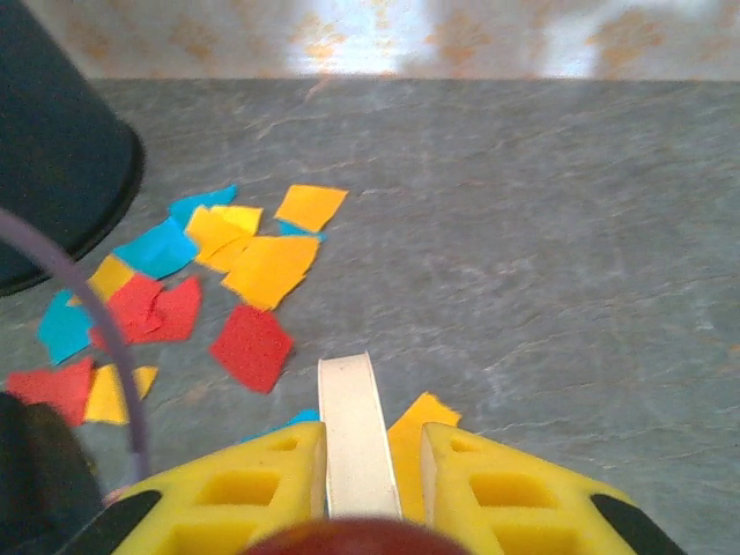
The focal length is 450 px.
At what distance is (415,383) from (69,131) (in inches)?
13.36

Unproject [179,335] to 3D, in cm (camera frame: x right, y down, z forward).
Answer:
(-14.9, 4.8, 34.5)

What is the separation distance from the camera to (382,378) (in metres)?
0.308

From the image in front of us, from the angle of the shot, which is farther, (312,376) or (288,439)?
(312,376)

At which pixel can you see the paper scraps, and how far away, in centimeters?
(249, 259), 37.0 centimeters

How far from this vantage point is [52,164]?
352mm

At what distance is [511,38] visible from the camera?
410 mm

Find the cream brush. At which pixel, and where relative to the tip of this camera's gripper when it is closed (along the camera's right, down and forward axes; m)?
(350, 416), offset (-0.009, 0.015, 0.063)

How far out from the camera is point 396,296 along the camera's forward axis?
13.29 inches

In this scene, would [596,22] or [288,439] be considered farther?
[596,22]

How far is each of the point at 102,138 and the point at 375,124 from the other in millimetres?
247

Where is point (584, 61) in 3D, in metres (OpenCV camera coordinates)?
(0.194, -0.195, 0.413)

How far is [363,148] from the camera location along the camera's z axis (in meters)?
0.419

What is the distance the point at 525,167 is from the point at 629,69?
5.77 inches

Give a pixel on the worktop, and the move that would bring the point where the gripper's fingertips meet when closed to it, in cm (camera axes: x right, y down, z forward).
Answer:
[555,231], offset (13.8, -6.7, 25.2)

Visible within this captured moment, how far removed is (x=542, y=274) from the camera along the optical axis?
1.080 ft

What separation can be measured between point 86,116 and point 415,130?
11.35 inches

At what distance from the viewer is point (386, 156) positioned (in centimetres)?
40.9

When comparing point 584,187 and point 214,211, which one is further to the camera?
point 214,211

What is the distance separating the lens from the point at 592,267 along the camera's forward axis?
12.84 inches
